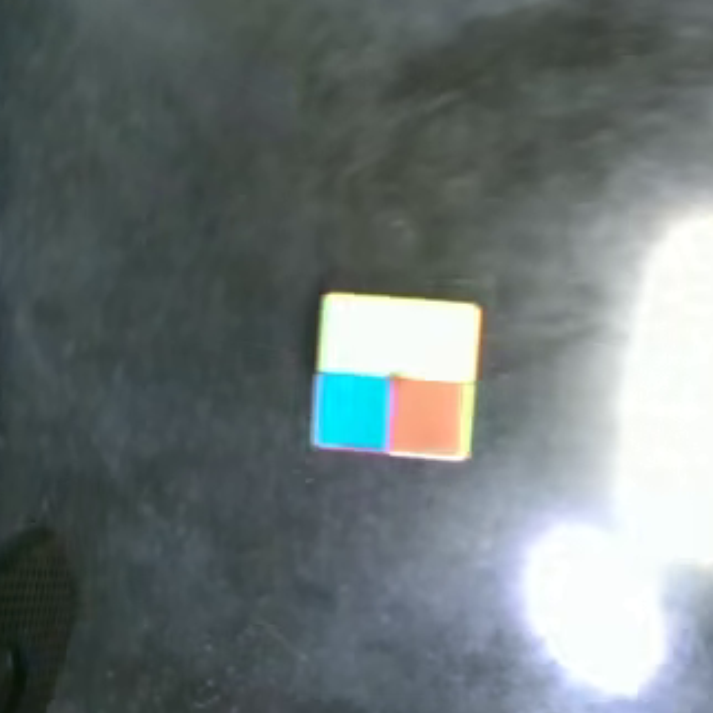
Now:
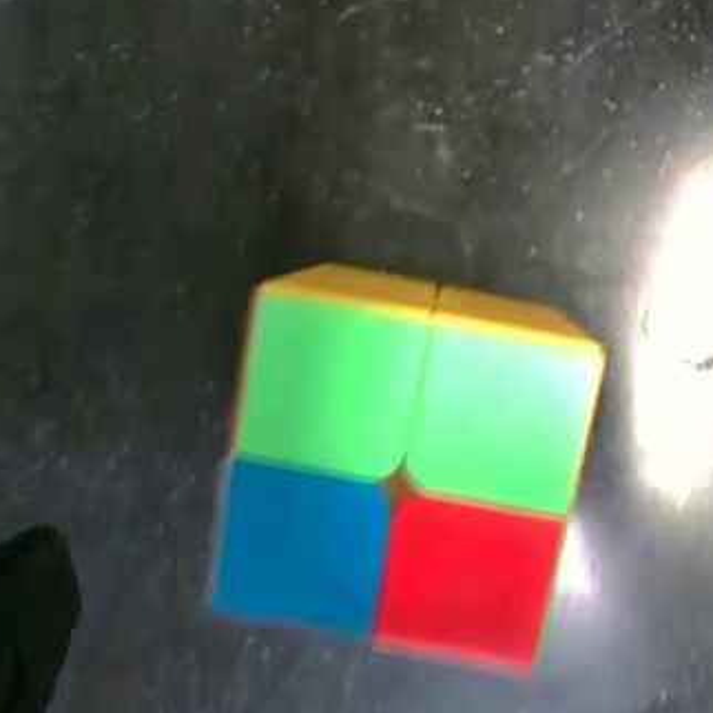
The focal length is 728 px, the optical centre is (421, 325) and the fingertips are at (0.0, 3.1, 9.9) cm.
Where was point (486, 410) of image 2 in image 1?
[430, 339]
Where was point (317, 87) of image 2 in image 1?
[340, 208]
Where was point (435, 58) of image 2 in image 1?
[397, 187]
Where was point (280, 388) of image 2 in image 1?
[340, 338]
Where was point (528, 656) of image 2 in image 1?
[457, 452]
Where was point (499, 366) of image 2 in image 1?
[433, 318]
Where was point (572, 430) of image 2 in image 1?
[470, 344]
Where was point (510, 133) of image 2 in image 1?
[442, 221]
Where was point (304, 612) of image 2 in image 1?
[357, 439]
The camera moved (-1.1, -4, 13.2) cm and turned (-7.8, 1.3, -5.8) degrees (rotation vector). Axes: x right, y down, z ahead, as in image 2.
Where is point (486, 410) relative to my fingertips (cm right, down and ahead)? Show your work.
Same point in image 1: (430, 339)
Lens distortion: small
Corrected for the turn = (430, 339) rotated by (7.8, -1.3, 5.8) degrees = (417, 240)
Shift in y = 240 - 410 = -170 px
Pixels from centre = 240 - 325 = -85 px
Depth = (focal length · move down - pixels from centre · move ahead) / shift = (728 · (-4) - (-85) · 13.2) / (-170) = (-2912 - (-1122)) / (-170) = -1790 / (-170) = 10.5 cm
Right of the camera = (x - centre x) · depth / focal length = (486 - 421) · 10.5 / 728 = 0.9 cm
Down from the camera = (y - centre y) · depth / focal length = (410 - 325) · 10.5 / 728 = 1.2 cm
From the fingertips = (right, down, depth) - fingertips = (0.9, 1.2, 10.5) - (0.0, 3.1, 9.9) = (0.9, -1.9, 0.6) cm
Between the fingers? maybe
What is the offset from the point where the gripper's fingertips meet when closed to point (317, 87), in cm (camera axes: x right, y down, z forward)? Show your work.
Same point in image 1: (340, 208)
Lens distortion: small
Corrected for the turn = (340, 208) rotated by (7.8, -1.3, 5.8) degrees = (338, 94)
Shift in x = 338 - 317 = 21 px
Pixels from centre = 338 - 421 = -83 px
Depth = (focal length · move right - pixels from centre · move ahead) / shift = (728 · (-1.1) - (-83) · 13.2) / 21 = (-800.8 - (-1095.6)) / 21 = 294.8 / 21 = 14.0 cm
Right of the camera = (x - centre x) · depth / focal length = (317 - 421) · 14.0 / 728 = -2.0 cm
Down from the camera = (y - centre y) · depth / focal length = (87 - 325) · 14.0 / 728 = -4.6 cm
From the fingertips = (right, down, depth) - fingertips = (-2.0, -4.6, 14.0) - (0.0, 3.1, 9.9) = (-2.0, -7.7, 4.1) cm
Between the fingers? no
